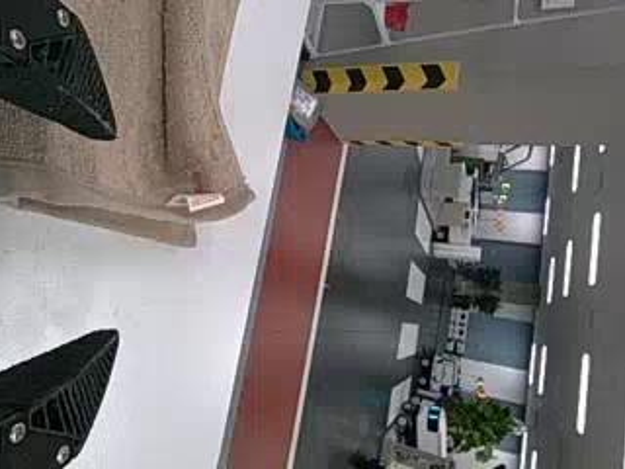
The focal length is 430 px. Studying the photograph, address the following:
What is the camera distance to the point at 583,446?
679.6cm

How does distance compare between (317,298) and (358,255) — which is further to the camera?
(358,255)

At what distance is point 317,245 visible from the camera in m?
2.90

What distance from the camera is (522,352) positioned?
1399.2 cm

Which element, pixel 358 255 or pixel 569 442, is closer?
pixel 358 255

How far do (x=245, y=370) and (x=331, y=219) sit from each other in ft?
4.33

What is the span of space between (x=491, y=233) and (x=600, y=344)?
8.34 metres

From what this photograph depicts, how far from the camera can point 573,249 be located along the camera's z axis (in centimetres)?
945.2

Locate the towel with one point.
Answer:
[124, 57]

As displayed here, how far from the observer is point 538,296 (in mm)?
14001

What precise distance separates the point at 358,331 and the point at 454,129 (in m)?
2.30

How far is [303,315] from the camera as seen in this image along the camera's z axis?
2.81 metres

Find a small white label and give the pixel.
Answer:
(196, 200)

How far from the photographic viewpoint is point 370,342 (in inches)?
181.36

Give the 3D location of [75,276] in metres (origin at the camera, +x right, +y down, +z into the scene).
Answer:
(-0.138, 0.025, 0.236)

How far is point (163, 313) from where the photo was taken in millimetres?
297

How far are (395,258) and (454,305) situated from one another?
10.10m

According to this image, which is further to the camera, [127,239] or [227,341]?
[227,341]

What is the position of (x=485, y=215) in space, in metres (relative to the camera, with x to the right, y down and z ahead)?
(5.781, -0.623, 14.730)
